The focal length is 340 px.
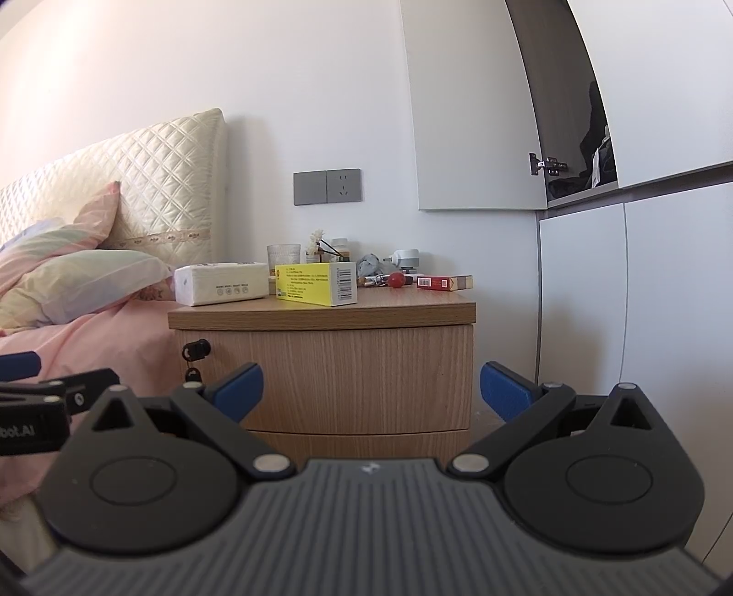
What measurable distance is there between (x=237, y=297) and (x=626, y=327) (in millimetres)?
661

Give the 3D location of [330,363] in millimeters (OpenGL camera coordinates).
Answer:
(-51, -96, -402)

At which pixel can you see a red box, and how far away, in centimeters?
(442, 282), 52.2 centimeters

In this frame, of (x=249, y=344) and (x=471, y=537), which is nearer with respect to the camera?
(x=471, y=537)

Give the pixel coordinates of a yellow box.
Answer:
(316,283)

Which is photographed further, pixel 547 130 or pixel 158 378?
pixel 547 130

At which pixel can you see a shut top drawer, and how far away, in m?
[330,376], 0.403 m

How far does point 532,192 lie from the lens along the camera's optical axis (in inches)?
31.36

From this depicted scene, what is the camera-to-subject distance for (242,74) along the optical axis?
804 mm

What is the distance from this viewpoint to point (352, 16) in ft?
2.576

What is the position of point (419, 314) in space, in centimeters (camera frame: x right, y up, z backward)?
(5.4, -3.5, -38.6)

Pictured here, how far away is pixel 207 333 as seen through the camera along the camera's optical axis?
1.329 ft

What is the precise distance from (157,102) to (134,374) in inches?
34.79

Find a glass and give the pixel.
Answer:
(283,255)

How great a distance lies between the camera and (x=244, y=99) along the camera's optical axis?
0.811m

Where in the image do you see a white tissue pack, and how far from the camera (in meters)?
(222,283), 0.469 meters

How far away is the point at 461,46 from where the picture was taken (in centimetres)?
76.5

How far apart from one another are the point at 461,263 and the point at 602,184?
40.3 centimetres

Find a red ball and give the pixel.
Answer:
[396, 280]

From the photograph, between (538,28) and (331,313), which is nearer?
(331,313)

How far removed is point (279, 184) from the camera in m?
0.831

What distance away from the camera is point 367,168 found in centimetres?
82.6

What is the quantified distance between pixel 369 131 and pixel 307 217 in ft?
0.901
